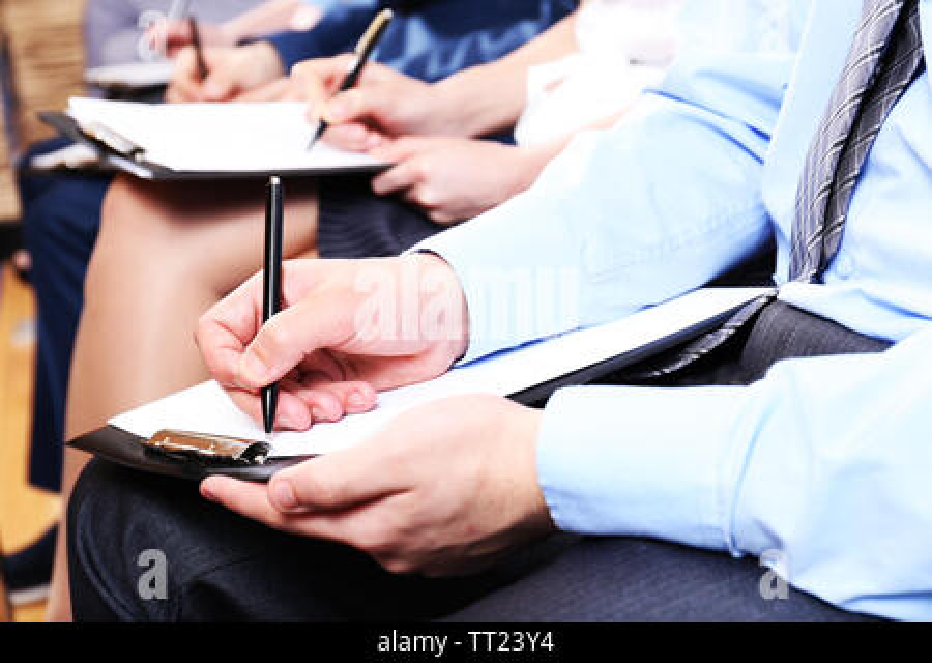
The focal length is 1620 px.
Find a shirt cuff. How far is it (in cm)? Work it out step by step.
Position in the image: (641, 463)
Opposite edges: (539, 454), (736, 469)
Size in the image = √((736 − 539)² + (469 − 454)²) = 198 px
Actual size ≈ 8.0 cm
Distance from the camera = focal length × actual size ÷ size in the image = 1620 × 8.0 ÷ 198 = 65.5 cm
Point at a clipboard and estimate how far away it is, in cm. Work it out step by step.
Position in the image: (261, 463)
Opposite edges: (69, 444), (771, 295)
Size in the image = √((771 − 69)² + (444 − 295)²) = 718 px
Actual size ≈ 30.0 cm
Distance from the camera = focal length × actual size ÷ size in the image = 1620 × 30.0 ÷ 718 = 67.7 cm
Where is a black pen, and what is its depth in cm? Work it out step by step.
Position in the image: (272, 280)
Opposite edges: (268, 434), (274, 177)
Size in the image = √((274 − 268)² + (434 − 177)²) = 257 px
Actual size ≈ 11.3 cm
Distance from the camera = focal length × actual size ÷ size in the image = 1620 × 11.3 ÷ 257 = 71.2 cm
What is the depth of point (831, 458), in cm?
62.8
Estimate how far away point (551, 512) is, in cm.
66.5
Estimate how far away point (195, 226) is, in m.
0.950
